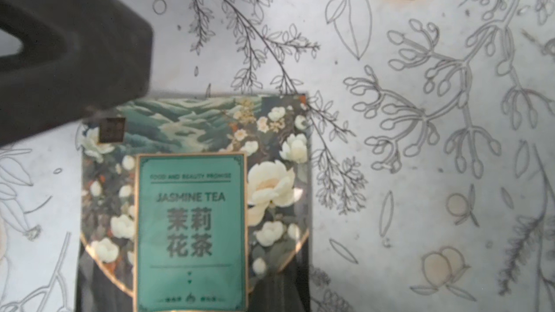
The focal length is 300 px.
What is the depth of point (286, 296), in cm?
8.3
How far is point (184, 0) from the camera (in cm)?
11.9
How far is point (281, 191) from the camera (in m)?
0.10
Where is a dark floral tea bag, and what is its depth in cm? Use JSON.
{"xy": [197, 168], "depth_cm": 10.6}
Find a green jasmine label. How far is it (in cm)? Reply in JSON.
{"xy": [191, 253], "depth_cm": 10.2}
